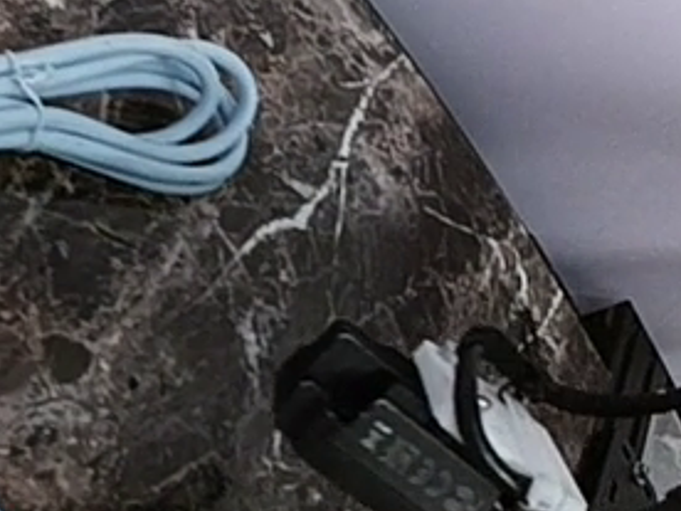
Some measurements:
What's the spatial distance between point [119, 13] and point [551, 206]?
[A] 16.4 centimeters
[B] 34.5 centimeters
B

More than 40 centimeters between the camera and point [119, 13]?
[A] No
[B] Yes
A

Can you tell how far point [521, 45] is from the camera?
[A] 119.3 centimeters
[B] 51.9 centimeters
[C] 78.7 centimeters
B

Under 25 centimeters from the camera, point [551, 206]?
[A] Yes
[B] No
B

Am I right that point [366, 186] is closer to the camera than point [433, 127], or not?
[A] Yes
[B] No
A

